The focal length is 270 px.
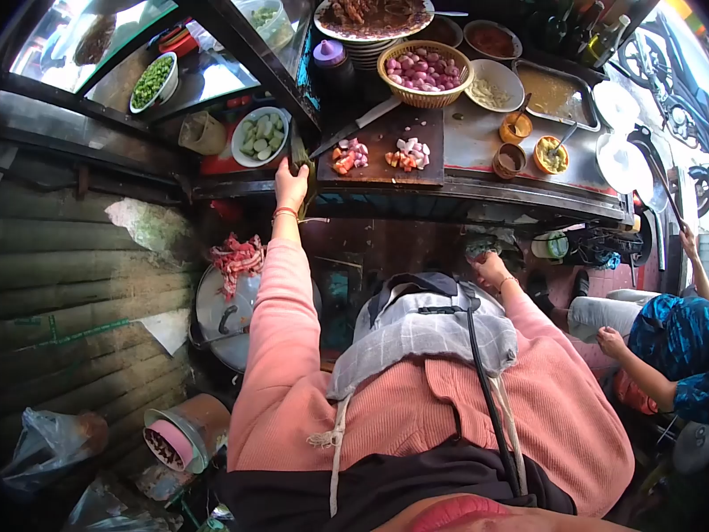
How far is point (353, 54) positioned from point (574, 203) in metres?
0.584

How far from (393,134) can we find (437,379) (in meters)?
0.481

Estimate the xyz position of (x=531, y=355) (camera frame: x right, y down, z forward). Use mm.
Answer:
(168, 85, 208)

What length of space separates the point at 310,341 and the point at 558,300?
1.470 m

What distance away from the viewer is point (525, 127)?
0.456 metres

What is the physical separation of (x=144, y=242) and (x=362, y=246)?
1029mm

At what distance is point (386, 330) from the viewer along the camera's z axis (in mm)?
296

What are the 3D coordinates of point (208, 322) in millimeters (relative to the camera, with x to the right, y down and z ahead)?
(-434, 169, 716)

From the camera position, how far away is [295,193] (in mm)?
484

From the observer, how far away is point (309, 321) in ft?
1.248

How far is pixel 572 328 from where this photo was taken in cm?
83.9

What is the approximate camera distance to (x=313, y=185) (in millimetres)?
566

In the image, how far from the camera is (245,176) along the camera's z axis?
0.663 m

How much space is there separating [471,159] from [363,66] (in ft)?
1.051

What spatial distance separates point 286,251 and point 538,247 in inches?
49.74

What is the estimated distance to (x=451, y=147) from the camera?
20.95 inches

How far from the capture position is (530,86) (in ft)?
1.497

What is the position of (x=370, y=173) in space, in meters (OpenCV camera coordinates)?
(0.032, -0.186, 0.525)
